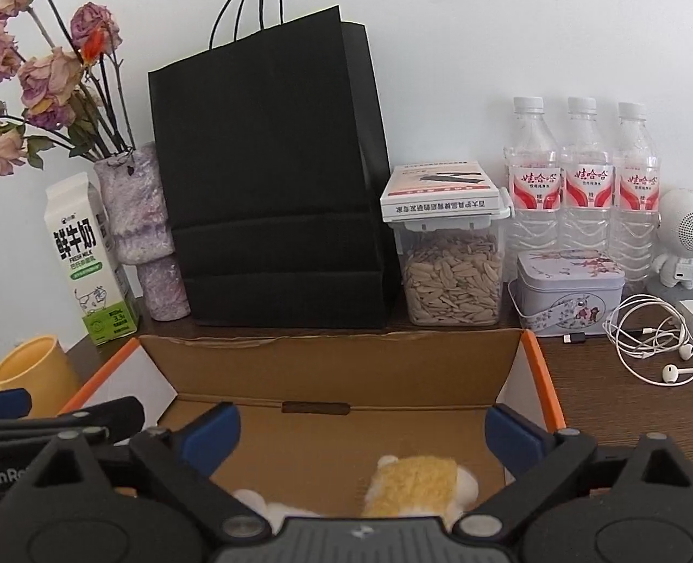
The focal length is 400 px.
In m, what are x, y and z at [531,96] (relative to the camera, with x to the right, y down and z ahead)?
(0.192, -0.200, 0.364)

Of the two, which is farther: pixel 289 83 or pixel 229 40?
pixel 229 40

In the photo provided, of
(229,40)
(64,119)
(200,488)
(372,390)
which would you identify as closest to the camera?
(200,488)

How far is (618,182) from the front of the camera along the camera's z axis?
0.358 meters

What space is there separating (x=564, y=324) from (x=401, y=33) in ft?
1.187

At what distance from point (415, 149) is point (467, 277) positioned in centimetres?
17.4

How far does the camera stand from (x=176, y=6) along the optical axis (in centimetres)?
44.2

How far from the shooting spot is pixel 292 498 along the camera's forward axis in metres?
0.239

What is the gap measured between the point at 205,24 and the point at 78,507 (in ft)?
1.888

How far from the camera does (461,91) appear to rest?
410 millimetres

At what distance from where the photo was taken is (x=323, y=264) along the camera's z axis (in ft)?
1.378

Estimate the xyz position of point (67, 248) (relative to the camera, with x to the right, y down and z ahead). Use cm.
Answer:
(-36.9, -5.0, 44.2)

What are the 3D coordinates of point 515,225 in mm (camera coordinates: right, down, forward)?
(180, -63, 405)

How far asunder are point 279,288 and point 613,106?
440 mm

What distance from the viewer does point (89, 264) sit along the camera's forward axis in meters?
0.460

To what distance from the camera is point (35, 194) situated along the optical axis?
26.34 inches

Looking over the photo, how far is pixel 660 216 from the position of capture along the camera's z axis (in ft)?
1.165

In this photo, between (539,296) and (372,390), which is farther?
(539,296)

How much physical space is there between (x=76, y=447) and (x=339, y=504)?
0.200 metres

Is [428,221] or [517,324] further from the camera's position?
[517,324]

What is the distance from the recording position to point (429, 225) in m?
0.350

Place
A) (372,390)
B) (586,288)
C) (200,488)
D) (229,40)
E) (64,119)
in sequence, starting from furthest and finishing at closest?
1. (229,40)
2. (64,119)
3. (586,288)
4. (372,390)
5. (200,488)

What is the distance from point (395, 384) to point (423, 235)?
145 millimetres
